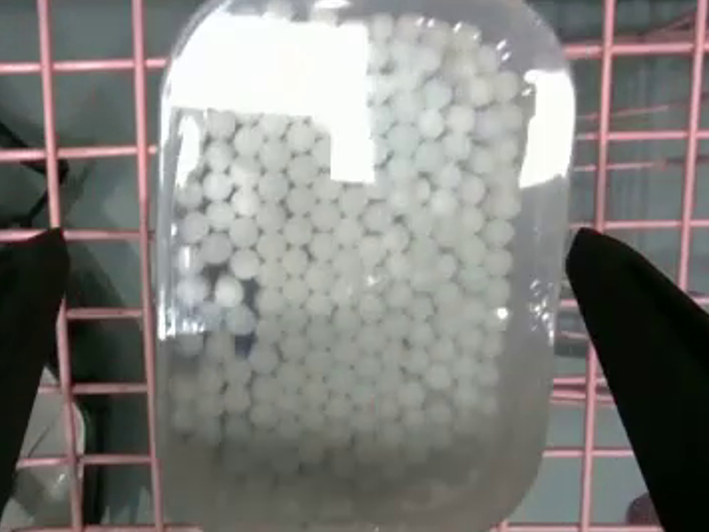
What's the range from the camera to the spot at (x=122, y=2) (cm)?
73.4 centimetres.
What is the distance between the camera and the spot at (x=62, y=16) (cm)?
73.4 centimetres.
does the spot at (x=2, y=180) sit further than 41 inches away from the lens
No.
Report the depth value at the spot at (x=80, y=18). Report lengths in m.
0.731 metres.
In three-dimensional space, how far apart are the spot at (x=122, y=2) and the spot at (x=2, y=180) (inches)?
9.9 inches.
